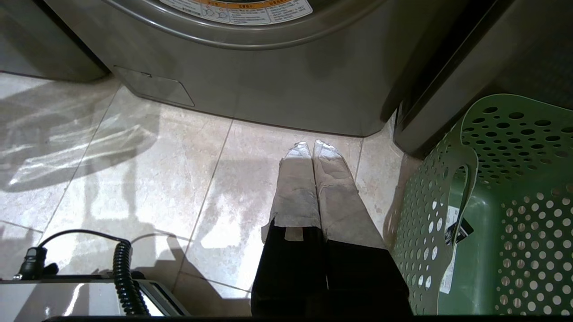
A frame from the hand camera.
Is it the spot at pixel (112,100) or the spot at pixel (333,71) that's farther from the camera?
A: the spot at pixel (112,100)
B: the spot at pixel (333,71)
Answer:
A
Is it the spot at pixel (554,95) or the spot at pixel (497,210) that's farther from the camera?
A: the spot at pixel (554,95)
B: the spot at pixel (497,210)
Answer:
B
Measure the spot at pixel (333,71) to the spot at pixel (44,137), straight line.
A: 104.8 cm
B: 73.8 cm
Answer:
B
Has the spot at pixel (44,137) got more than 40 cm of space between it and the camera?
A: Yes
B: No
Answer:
A
